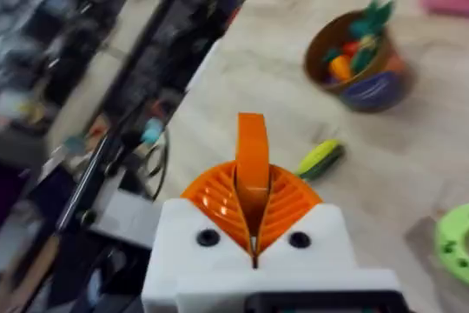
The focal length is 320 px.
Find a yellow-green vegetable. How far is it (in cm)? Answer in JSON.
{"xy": [320, 158], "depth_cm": 50.8}
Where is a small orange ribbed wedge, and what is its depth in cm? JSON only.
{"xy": [253, 138], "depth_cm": 18.5}
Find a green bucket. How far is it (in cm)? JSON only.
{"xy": [360, 60], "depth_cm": 44.6}
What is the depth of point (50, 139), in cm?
249.8
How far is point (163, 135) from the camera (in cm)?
96.6
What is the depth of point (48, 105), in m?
3.416
